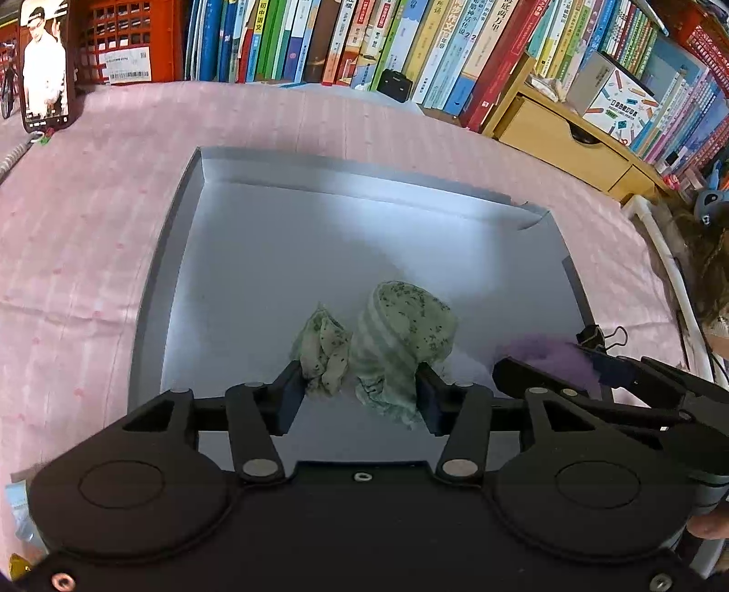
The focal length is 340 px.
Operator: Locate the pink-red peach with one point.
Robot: This photo doesn't show any pink-red peach.
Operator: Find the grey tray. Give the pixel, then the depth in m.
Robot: (164, 273), 0.161 m
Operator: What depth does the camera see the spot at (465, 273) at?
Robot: The estimated depth of the spot at (465, 273) from the camera is 0.244 m.
